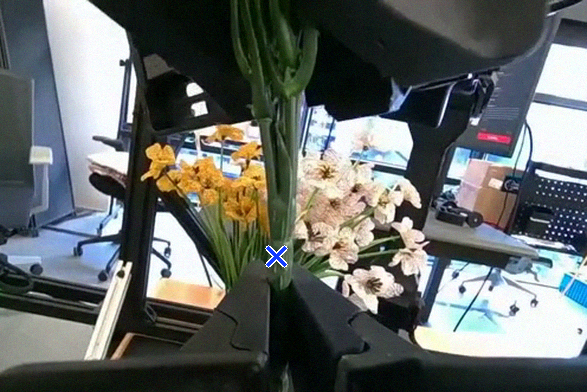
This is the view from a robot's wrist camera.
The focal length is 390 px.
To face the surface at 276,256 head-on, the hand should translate 0.4 cm to the left and 1.1 cm up.
